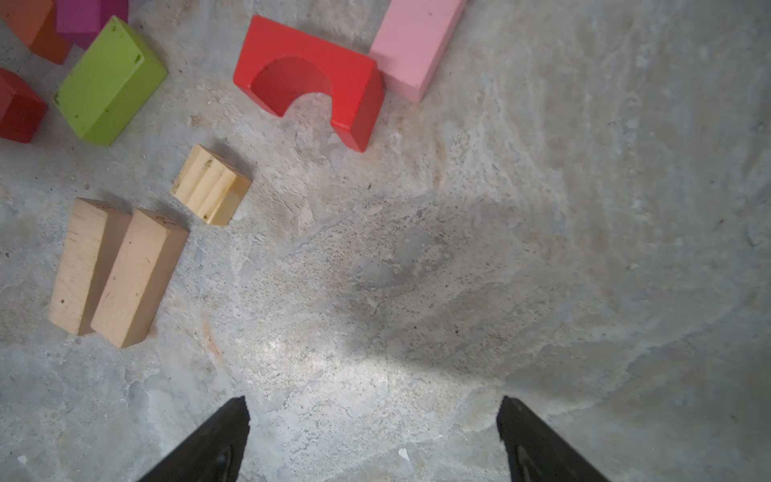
If the small ridged block at (210, 188) were nudged slightly leftward in the image, would it get farther sideways from the pink brick at (419, 22)?
yes

Which way would a fan aimed from the pink brick at (419, 22) at the small ridged block at (210, 188) push the air, right or left as seen by the camera?
left

Does a band rising from the image's bottom edge touch the small ridged block at (210, 188) before it touches the pink brick at (419, 22)?
yes

